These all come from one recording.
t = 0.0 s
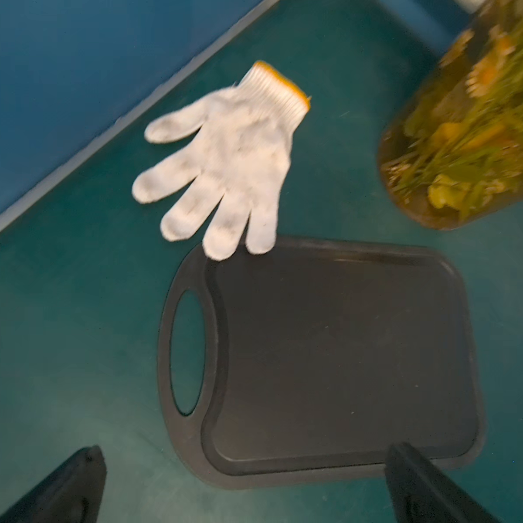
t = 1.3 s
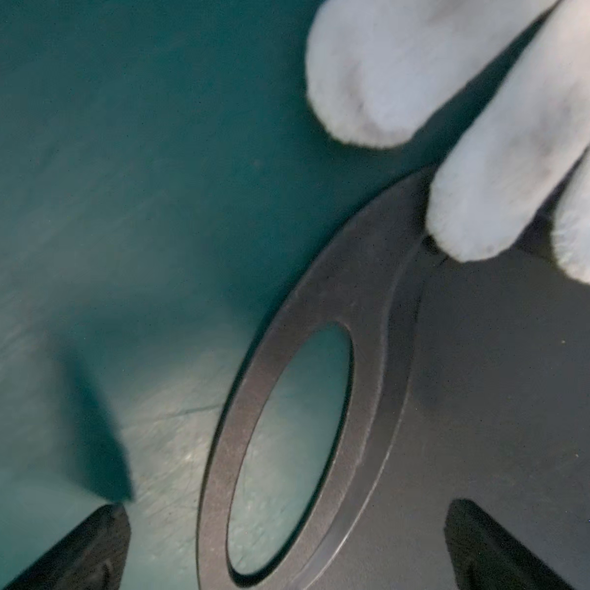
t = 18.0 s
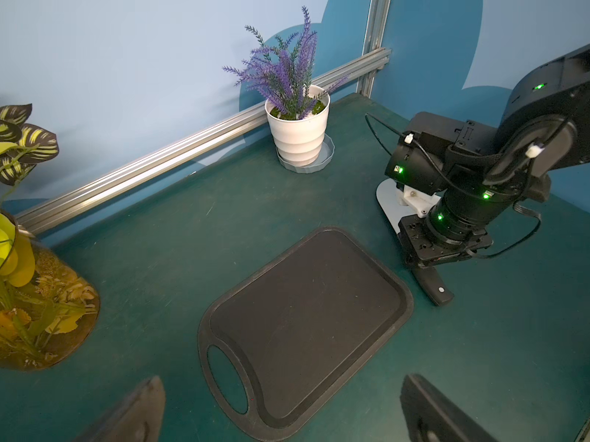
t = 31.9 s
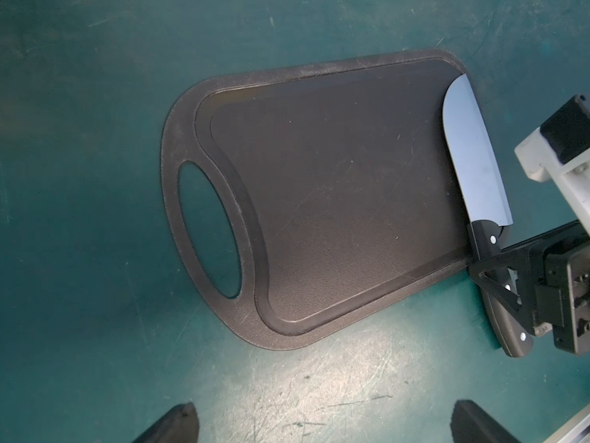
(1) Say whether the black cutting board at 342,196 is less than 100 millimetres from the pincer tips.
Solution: No
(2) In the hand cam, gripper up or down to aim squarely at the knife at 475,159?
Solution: Up
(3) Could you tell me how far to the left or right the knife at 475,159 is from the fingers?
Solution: Right: 147 millimetres
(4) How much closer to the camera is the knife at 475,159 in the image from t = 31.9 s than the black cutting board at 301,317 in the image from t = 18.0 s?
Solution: 106 millimetres
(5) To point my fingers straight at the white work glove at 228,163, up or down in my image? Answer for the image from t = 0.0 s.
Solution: Up
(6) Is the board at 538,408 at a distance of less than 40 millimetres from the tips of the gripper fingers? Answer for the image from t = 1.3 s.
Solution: No
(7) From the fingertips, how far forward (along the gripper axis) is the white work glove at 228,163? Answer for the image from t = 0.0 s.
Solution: 231 millimetres
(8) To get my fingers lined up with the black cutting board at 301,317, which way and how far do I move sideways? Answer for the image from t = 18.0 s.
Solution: Right: 26 millimetres
